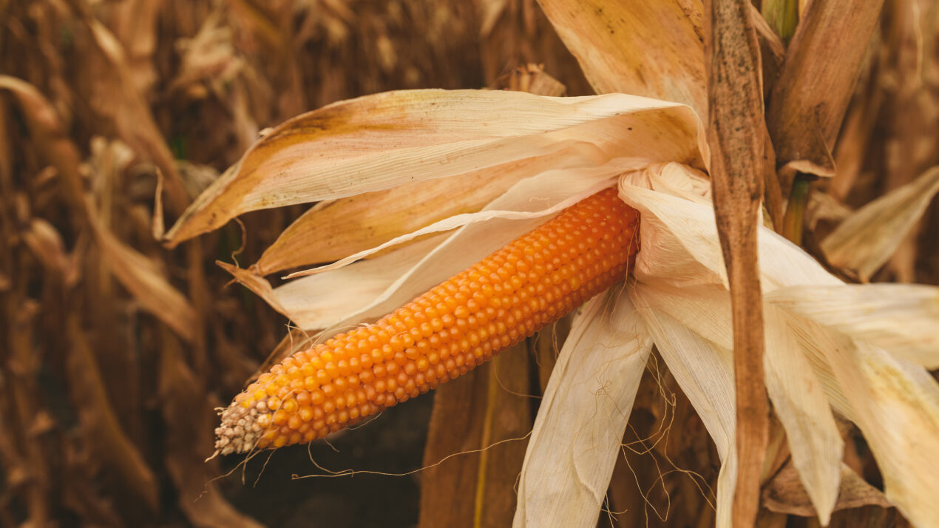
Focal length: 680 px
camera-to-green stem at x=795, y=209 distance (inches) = 10.8
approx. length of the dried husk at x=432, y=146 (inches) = 8.0
